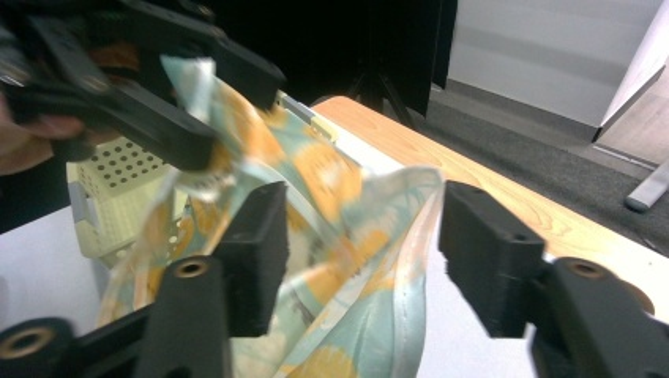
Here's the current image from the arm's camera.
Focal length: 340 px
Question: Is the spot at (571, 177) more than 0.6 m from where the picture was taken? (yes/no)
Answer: yes

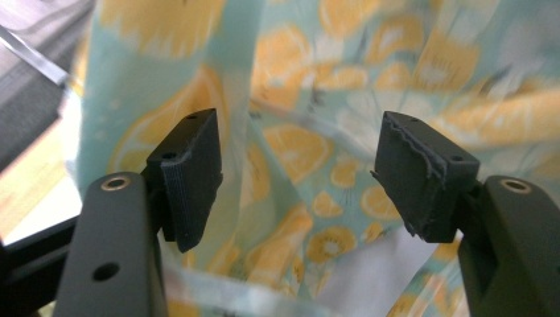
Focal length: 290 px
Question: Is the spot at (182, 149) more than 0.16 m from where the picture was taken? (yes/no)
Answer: no

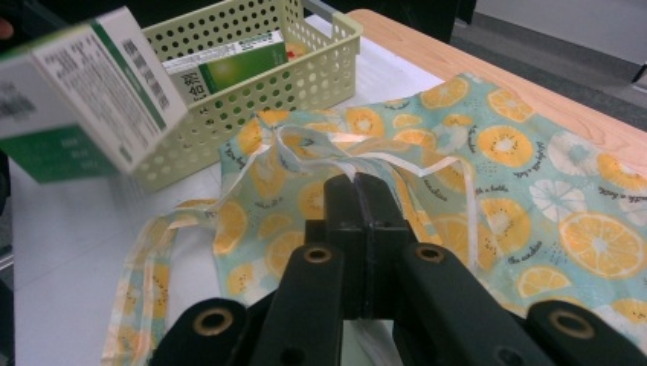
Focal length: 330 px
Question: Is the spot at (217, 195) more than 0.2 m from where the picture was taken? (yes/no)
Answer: yes

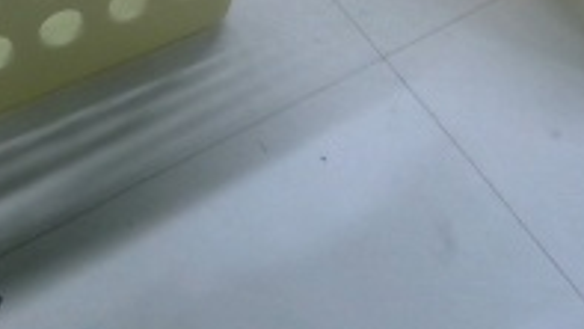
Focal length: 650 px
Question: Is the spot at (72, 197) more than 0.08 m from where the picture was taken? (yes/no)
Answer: yes

